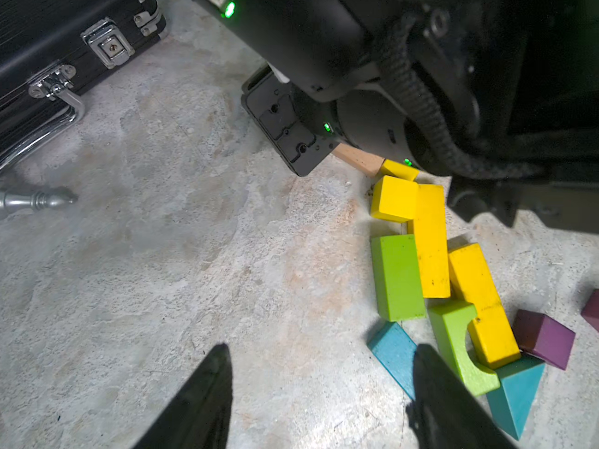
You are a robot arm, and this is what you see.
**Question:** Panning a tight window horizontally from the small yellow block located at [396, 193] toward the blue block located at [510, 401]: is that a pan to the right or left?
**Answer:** right

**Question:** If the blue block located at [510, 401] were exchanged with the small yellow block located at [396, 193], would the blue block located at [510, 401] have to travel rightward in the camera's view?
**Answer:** no

